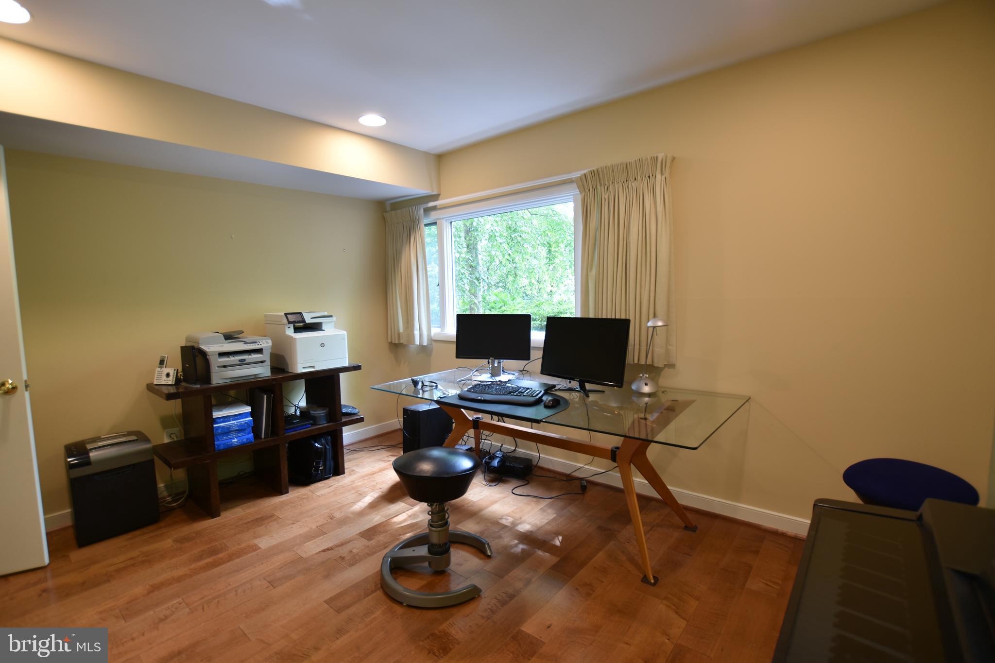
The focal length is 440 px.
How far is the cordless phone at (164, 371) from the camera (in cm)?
273.5
